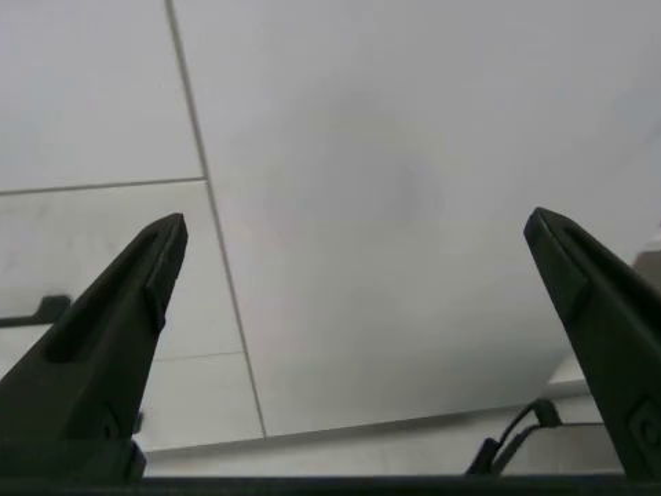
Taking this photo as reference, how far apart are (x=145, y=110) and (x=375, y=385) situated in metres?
0.382

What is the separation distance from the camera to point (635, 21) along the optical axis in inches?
10.06

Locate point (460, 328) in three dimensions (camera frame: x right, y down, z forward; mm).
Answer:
(132, 82, 456)

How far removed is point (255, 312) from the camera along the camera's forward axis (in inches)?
15.56

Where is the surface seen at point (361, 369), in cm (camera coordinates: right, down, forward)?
(3.4, 13.2, 48.6)

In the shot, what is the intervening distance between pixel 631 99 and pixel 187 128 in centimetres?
28.1

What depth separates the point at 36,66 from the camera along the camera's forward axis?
235 millimetres

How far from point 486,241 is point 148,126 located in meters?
0.265

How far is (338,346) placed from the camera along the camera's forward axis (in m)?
0.450

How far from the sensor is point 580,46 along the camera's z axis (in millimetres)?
262

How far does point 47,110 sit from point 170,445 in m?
0.449

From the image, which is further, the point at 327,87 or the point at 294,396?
the point at 294,396

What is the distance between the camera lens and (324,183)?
0.309m

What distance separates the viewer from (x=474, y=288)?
0.412 m

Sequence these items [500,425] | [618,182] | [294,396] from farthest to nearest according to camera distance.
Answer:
1. [500,425]
2. [294,396]
3. [618,182]

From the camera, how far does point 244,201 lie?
311 mm

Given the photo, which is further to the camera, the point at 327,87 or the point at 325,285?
the point at 325,285
